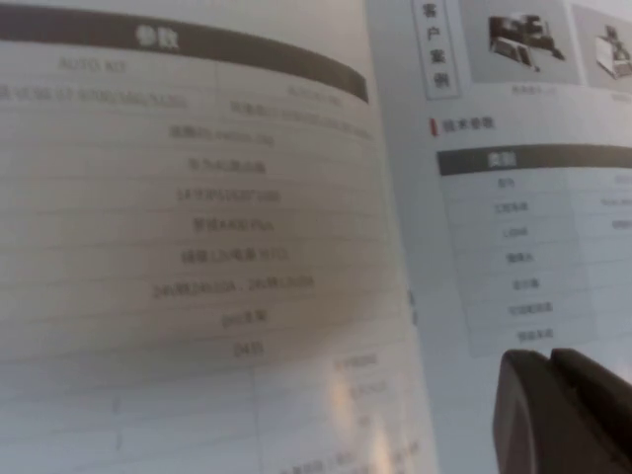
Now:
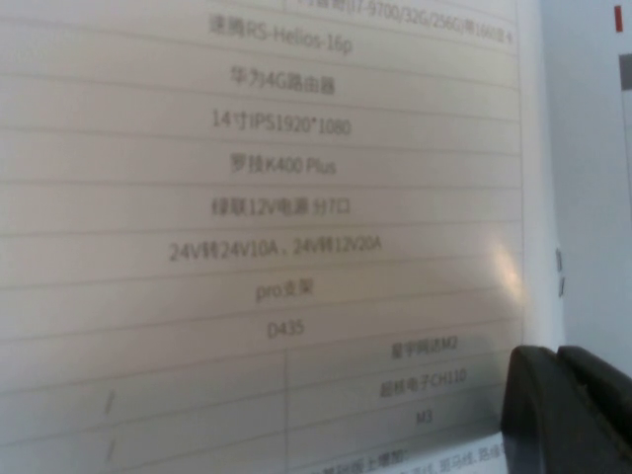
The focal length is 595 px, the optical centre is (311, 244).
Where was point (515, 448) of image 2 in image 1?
on the gripper
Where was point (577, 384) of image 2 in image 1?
on the gripper
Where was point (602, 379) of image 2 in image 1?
on the gripper
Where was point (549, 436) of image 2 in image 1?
on the gripper
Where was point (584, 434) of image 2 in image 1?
on the gripper
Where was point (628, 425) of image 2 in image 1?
on the gripper
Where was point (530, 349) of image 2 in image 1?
on the gripper
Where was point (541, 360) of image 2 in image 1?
on the gripper
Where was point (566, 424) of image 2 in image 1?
on the gripper
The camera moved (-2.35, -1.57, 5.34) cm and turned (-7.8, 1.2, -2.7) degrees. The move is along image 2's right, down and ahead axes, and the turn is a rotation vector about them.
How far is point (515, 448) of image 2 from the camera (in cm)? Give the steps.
In image 1: it moves with the camera, so can't triangulate
Depth by eye: about 10.4 cm
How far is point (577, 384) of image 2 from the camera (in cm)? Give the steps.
In image 1: it moves with the camera, so can't triangulate
Depth by eye: about 9.4 cm
